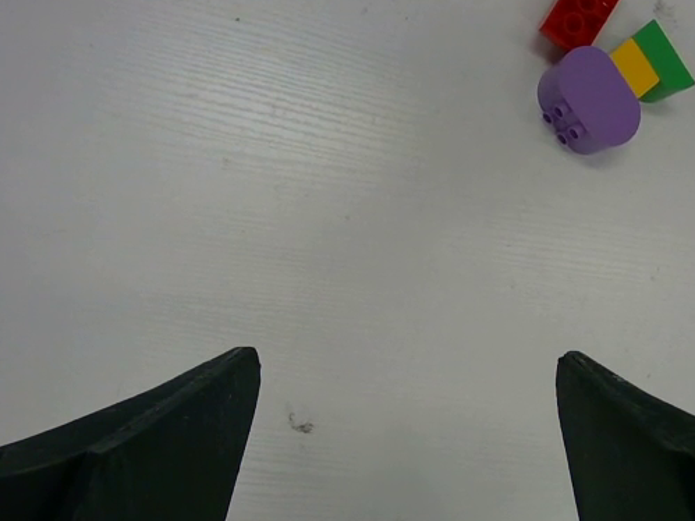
Question: Which direction, right or left, do you sweep the green lego seen at (656, 46) to get it closer to the gripper, as the camera sees it?
Answer: left

Question: To centre the green lego seen at (656, 46) in view, should the wrist camera pan right or left?
Answer: right

